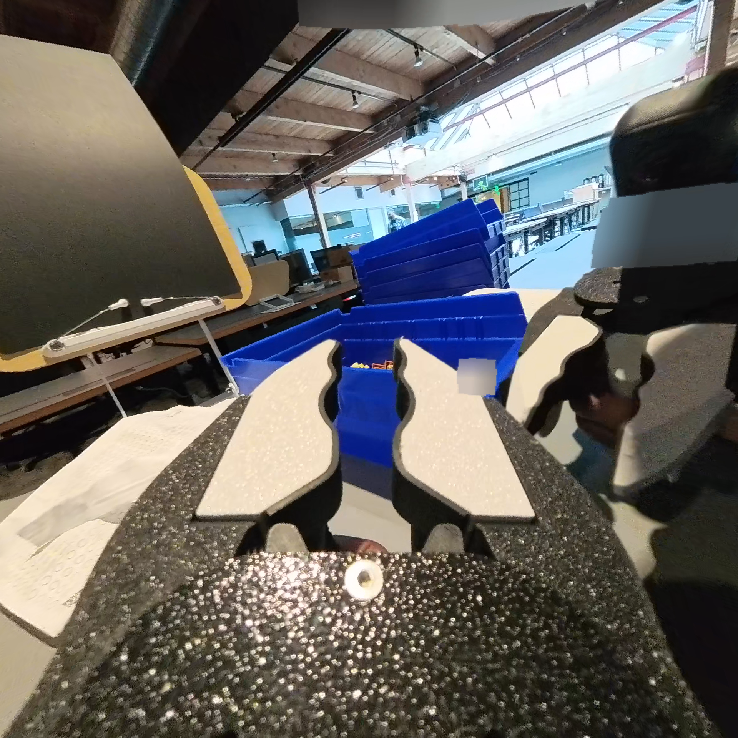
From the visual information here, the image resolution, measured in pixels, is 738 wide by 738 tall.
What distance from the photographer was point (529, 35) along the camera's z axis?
4.183 meters

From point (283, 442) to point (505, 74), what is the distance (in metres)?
6.777

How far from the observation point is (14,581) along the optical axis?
23.1 centimetres

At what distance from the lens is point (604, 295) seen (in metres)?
0.176

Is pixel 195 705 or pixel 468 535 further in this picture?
pixel 468 535

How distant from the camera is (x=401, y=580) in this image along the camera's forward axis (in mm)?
49

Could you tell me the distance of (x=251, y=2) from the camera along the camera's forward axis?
2.049 meters

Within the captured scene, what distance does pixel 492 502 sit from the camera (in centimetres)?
6.5

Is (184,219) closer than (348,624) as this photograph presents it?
No

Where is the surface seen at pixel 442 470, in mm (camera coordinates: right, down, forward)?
(17, 23, 71)

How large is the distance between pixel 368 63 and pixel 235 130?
7.103 ft

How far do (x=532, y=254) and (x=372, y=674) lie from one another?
2.043 meters

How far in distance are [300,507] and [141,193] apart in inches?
22.50

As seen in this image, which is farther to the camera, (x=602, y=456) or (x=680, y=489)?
(x=602, y=456)

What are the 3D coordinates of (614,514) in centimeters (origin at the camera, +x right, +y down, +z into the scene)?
(14.9, 8.8, 18.8)

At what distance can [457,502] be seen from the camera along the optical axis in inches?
2.53

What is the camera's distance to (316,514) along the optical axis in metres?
0.072

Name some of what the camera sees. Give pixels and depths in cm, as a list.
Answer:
- stand (138, 326): 41.3 cm
- blue bin (367, 415): 24.9 cm
- table (27, 657): 18.9 cm
